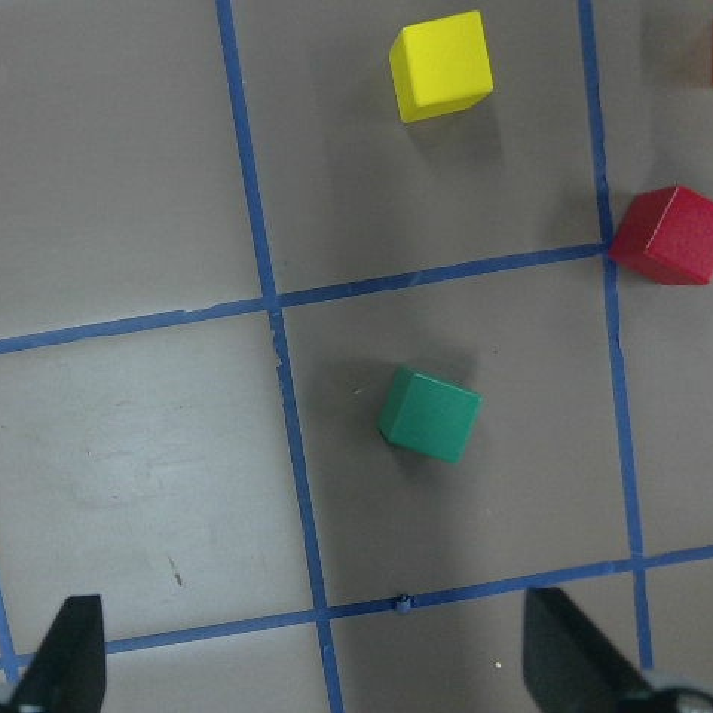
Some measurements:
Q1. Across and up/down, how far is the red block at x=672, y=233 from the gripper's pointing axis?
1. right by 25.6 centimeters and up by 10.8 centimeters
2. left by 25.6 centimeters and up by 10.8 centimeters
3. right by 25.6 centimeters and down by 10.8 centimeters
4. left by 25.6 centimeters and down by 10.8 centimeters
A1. 1. right by 25.6 centimeters and up by 10.8 centimeters

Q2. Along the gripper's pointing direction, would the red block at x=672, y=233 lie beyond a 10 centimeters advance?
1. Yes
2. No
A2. 1. Yes

